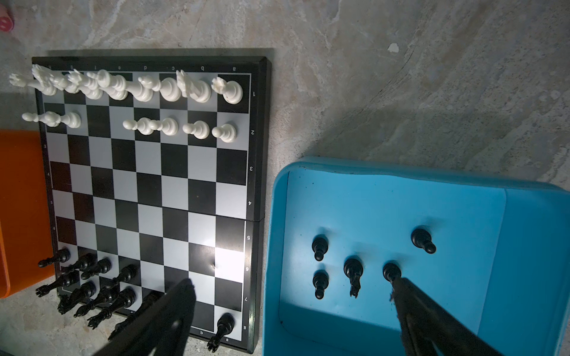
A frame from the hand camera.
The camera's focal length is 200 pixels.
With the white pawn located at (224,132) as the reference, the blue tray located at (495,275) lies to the right in the picture.
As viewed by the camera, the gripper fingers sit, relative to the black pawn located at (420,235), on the left.
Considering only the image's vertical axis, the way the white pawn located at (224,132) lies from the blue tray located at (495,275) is up.
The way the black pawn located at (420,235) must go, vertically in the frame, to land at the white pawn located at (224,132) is up.
